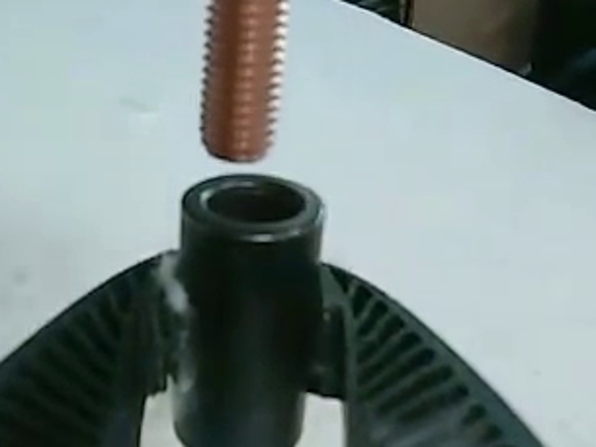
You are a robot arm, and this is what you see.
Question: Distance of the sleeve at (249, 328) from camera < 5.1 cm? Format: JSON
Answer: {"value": false}

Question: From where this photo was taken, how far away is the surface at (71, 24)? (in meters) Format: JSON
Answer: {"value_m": 0.479}

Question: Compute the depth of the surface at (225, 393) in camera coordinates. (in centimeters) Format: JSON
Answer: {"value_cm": 12.7}

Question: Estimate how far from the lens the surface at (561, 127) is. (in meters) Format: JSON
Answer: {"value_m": 0.454}

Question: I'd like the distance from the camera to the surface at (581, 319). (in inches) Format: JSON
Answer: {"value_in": 13.2}

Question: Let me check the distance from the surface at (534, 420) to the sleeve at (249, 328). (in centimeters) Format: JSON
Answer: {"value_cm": 19.4}

